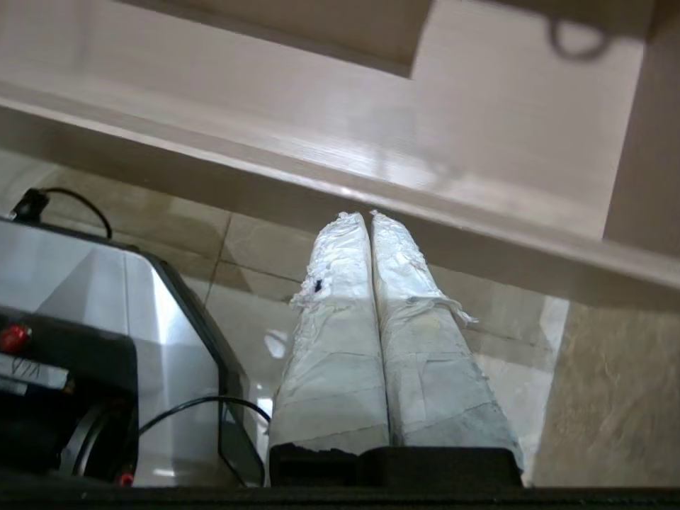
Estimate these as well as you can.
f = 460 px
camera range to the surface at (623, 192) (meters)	0.486
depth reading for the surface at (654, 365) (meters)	0.544
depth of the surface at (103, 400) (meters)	0.496
